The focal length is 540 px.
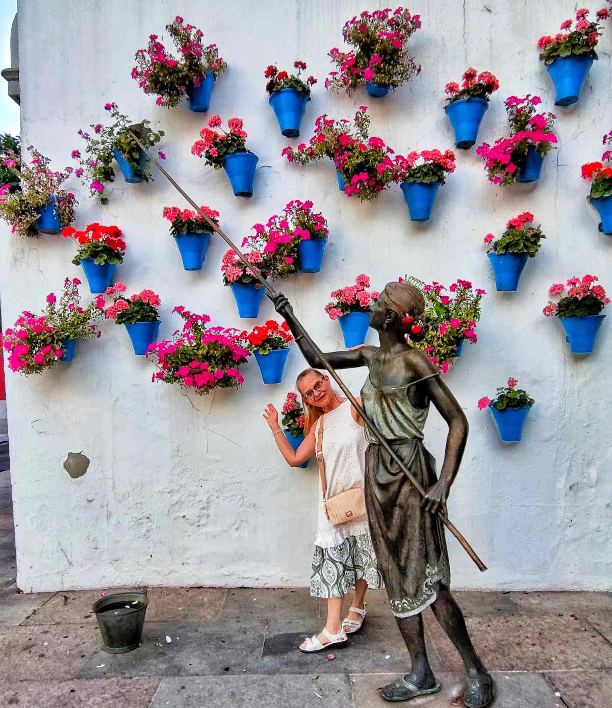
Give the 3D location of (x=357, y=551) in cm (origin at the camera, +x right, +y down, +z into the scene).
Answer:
(31, 121, 329)

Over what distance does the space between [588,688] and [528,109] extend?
3.62 metres

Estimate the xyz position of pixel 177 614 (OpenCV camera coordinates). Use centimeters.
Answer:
(-88, 178, 367)

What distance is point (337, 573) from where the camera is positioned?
10.4 ft

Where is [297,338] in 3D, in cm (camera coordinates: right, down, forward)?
(-5, -8, 282)

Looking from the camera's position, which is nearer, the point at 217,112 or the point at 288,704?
the point at 288,704

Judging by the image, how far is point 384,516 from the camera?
8.53 feet

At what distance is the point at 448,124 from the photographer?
3955 millimetres

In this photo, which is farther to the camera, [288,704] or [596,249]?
[596,249]

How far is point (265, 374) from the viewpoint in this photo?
380 centimetres

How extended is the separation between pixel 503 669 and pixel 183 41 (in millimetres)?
4477

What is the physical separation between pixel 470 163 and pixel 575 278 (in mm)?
1123

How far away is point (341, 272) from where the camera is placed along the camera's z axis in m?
3.97

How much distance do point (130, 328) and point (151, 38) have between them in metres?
2.04

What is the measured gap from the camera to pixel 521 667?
9.72ft

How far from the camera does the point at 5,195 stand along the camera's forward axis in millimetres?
3820

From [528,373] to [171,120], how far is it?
10.7ft

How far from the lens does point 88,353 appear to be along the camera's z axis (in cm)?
404

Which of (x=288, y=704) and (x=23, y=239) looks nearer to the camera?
(x=288, y=704)

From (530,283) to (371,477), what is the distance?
84.6 inches

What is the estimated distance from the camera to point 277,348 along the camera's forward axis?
3.76 m
